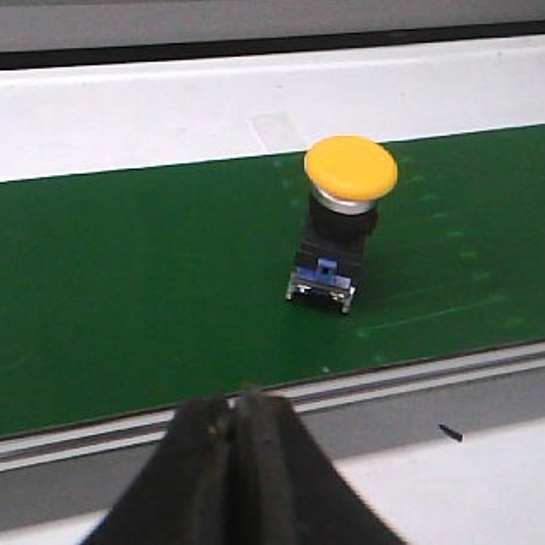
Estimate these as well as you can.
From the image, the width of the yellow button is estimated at 37 mm.
